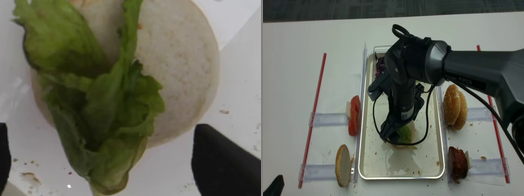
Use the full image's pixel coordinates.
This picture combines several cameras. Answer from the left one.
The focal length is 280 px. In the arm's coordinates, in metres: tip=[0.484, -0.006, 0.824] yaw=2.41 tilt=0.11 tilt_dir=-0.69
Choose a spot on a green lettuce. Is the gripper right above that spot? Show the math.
Green lettuce: at (89, 94)
Going straight down, the gripper lands at: (102, 137)
Offset right in the picture ≈ -0.006 m
Offset up in the picture ≈ 0.020 m
Picture right, in the arm's axes = (cos(yaw), sin(yaw)) = (cos(2.41), sin(2.41)) = (-0.744, 0.668)
Picture up, in the arm's axes = (-sin(yaw), cos(yaw)) = (-0.668, -0.744)
Move = offset right * picture right + offset up * picture up = -0.006 * (-0.744, 0.668) + 0.020 * (-0.668, -0.744) = (-0.009, -0.019) m
New position = tip + move = (0.484, -0.006) + (-0.009, -0.019) = (0.475, -0.025) m
Distance to move = sqrt((-0.009)^2 + (-0.019)^2) = 0.021 m
Lined up (within 0.02 m)? 0.021 >= 0.02, so no
